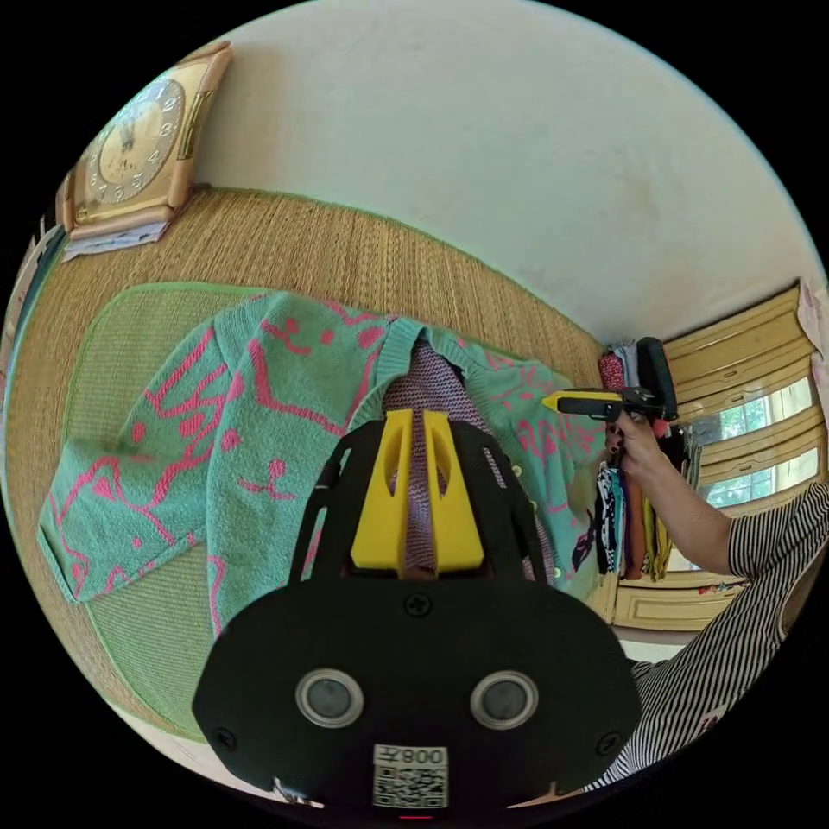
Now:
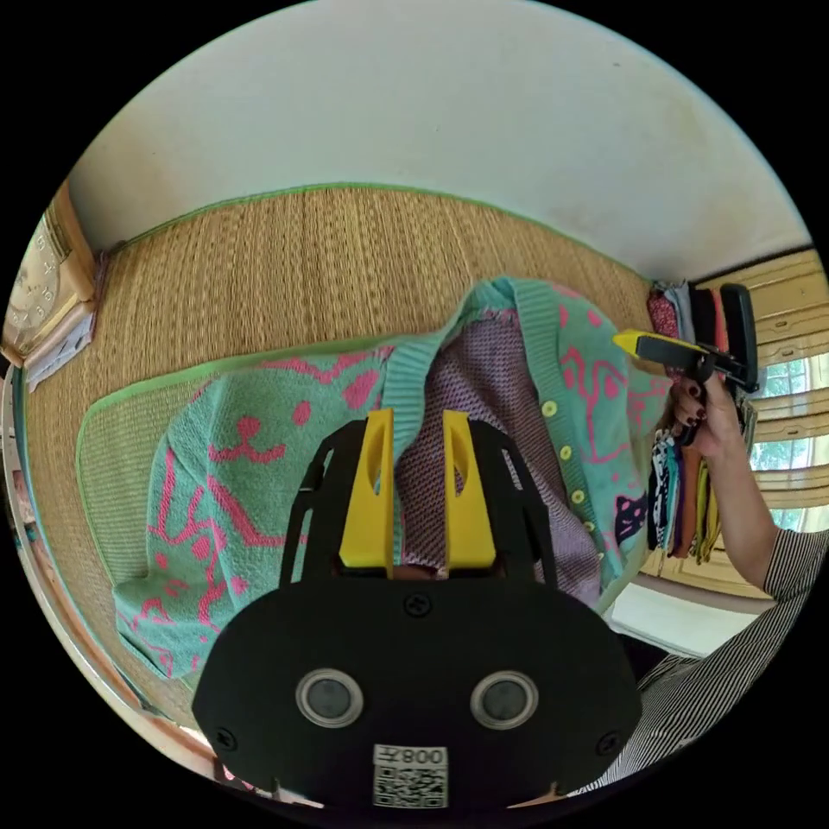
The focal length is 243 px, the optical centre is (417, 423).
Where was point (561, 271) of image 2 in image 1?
[522, 316]
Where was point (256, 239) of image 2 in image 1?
[317, 229]
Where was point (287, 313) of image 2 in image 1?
[330, 281]
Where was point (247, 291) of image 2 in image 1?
[305, 258]
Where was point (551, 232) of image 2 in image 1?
[520, 288]
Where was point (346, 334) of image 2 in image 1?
[366, 307]
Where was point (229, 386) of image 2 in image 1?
[287, 298]
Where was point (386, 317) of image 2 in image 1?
[394, 306]
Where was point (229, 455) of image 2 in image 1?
[275, 333]
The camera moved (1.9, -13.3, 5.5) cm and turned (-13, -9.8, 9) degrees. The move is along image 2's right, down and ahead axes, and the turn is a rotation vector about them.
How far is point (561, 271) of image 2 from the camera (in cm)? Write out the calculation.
Same point in image 1: (522, 316)
Lens distortion: too large to triangulate
Depth: about 35.9 cm
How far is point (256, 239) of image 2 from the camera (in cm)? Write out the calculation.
Same point in image 1: (317, 229)
Lens distortion: too large to triangulate
Depth: about 18.6 cm
